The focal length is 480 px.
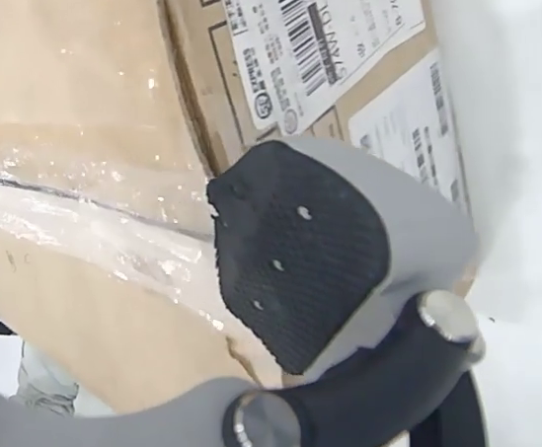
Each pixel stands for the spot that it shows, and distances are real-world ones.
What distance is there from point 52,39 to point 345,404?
0.357 feet

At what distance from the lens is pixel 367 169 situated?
8.7 centimetres

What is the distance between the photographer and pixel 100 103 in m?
0.12

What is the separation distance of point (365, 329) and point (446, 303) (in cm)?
1.3

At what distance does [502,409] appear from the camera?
0.33m

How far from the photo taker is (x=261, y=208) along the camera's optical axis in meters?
0.09

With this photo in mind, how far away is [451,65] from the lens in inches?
9.21

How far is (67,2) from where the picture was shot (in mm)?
105

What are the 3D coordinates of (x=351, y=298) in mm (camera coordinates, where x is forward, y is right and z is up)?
(83, 11, -11)

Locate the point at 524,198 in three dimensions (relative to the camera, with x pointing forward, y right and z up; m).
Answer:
(0.252, 0.111, 0.012)

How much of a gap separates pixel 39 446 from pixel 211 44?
0.299 ft

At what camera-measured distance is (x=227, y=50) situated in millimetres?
117

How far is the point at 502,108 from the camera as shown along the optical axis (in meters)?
0.23

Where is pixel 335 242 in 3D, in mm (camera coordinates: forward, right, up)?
(86, 10, -3)

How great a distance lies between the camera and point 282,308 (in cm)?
9.4

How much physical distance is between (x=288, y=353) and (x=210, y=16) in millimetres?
76
